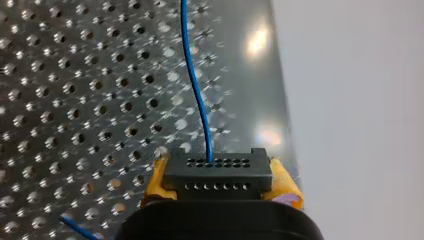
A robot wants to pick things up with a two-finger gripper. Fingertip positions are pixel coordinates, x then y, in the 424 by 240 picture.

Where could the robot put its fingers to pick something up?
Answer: [[170, 60], [203, 56]]

